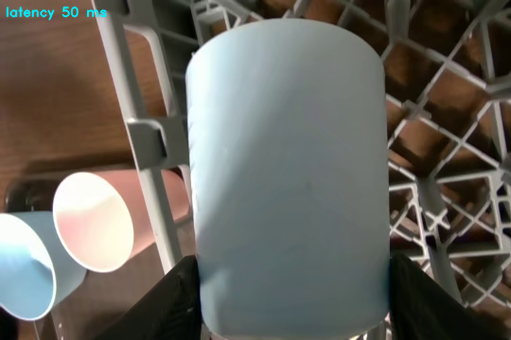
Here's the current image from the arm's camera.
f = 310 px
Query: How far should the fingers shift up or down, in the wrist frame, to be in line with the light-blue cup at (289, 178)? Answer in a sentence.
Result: You need 3.7 cm up.
